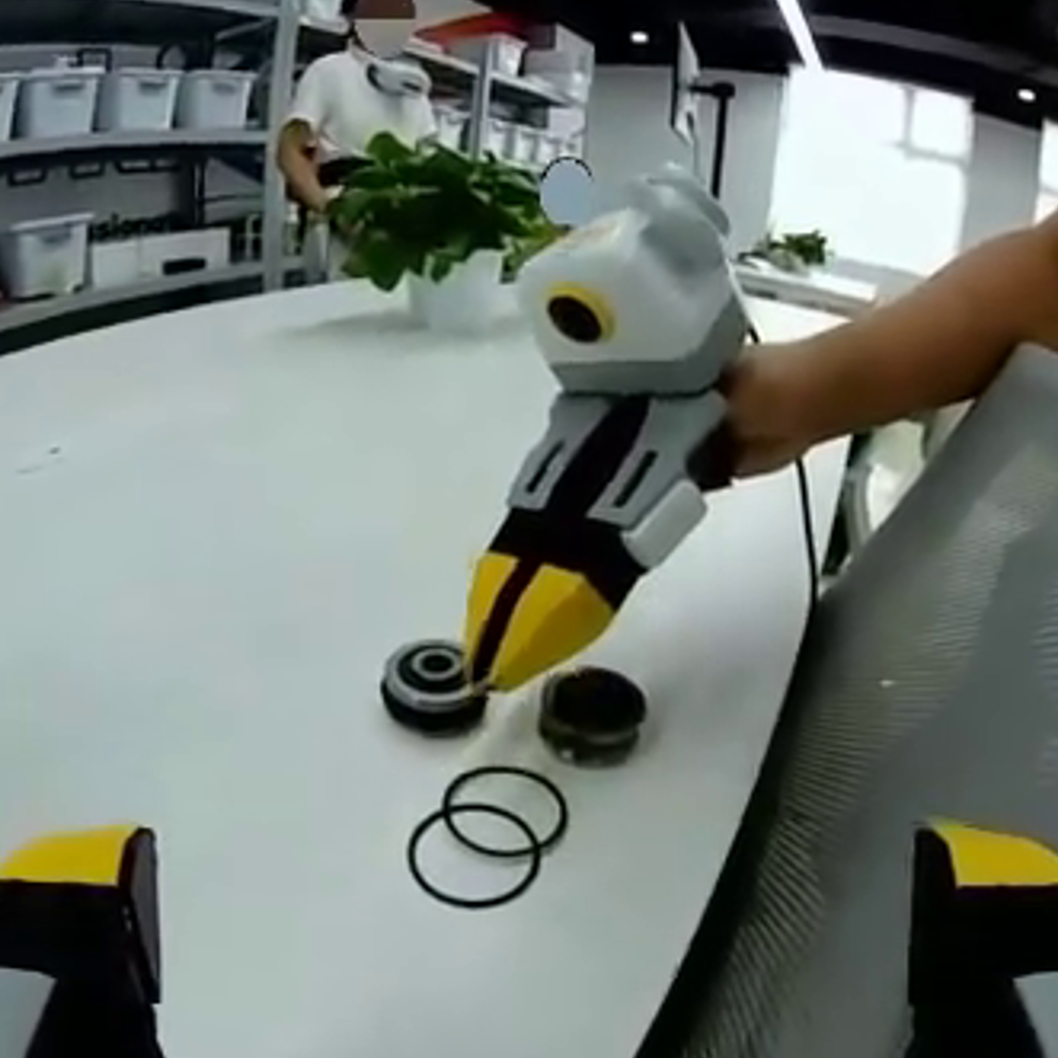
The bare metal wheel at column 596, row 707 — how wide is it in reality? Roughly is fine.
Roughly 4cm.

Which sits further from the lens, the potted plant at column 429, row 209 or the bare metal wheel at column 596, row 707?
The potted plant.

